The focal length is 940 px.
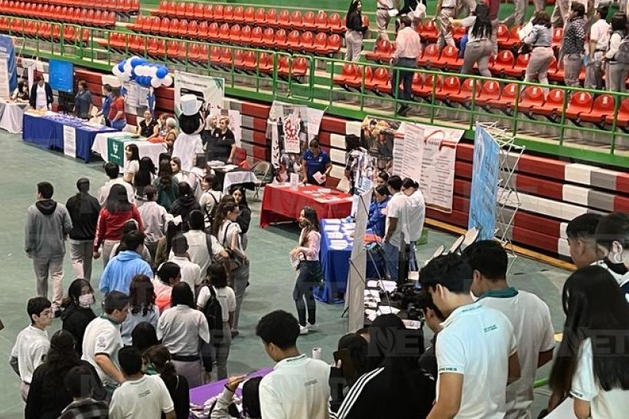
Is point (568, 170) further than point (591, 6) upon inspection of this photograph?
No

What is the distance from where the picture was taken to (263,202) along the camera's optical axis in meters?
14.4

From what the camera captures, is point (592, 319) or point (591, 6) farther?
point (591, 6)

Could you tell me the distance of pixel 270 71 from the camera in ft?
62.5

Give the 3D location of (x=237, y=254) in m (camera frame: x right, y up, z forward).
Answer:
(-0.76, -0.44, 9.30)

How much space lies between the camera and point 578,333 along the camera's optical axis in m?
4.02

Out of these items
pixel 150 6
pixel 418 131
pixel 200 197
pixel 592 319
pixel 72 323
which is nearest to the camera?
pixel 592 319

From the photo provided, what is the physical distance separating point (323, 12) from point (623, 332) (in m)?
18.4

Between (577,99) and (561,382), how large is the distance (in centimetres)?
1018

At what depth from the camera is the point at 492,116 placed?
14158 mm

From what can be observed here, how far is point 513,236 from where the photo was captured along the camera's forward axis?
1374cm

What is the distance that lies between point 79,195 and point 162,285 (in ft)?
8.22

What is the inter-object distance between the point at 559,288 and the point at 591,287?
26.5 ft

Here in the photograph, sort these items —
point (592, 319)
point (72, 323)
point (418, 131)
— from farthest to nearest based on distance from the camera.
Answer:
point (418, 131) > point (72, 323) > point (592, 319)

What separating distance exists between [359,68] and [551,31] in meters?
4.12

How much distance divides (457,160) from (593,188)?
2197 millimetres

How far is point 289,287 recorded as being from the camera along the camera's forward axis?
11.5 metres

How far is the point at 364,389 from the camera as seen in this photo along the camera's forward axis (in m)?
4.42

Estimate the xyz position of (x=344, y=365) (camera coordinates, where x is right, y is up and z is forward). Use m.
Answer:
(0.17, -0.89, 5.42)

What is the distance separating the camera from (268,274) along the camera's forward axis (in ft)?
39.4

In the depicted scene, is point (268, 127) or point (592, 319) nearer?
point (592, 319)

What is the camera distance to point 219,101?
55.9 ft

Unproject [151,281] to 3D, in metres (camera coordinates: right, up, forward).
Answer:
(-1.36, -0.60, 7.74)
